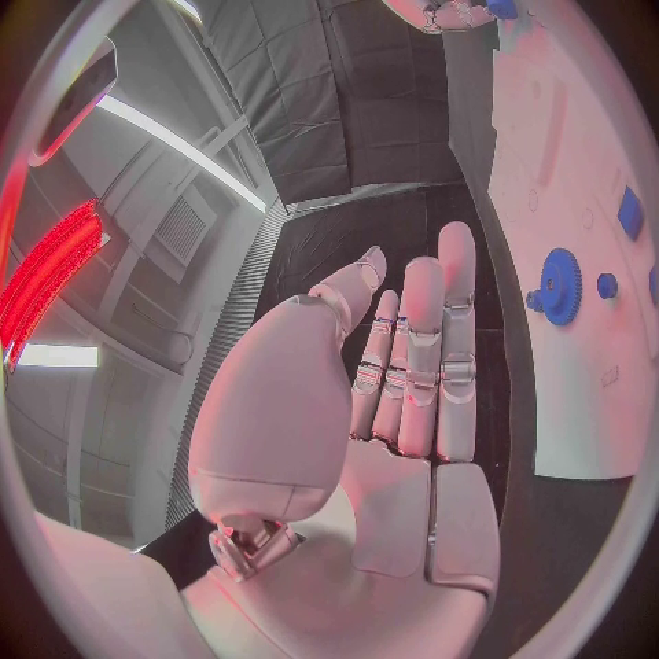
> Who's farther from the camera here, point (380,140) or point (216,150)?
point (216,150)
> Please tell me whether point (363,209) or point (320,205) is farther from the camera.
point (320,205)
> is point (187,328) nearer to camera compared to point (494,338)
No.
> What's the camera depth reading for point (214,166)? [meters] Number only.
1.098
